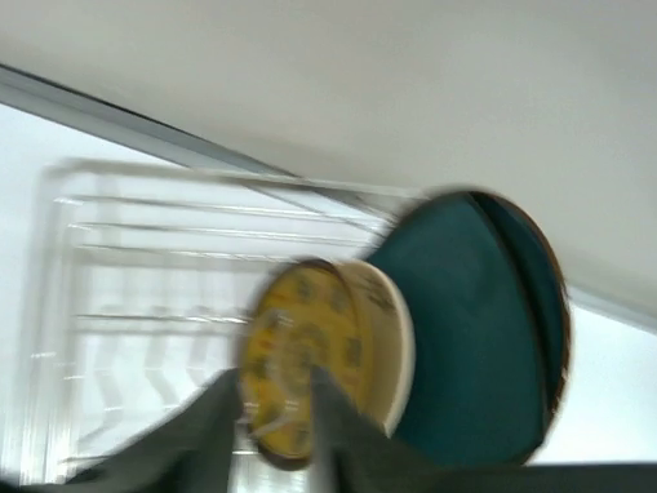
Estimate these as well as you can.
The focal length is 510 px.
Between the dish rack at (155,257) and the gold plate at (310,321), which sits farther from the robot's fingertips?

The dish rack

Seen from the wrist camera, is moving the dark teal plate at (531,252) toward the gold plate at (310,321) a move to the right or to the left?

Left

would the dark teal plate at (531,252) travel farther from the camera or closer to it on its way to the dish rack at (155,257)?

Farther

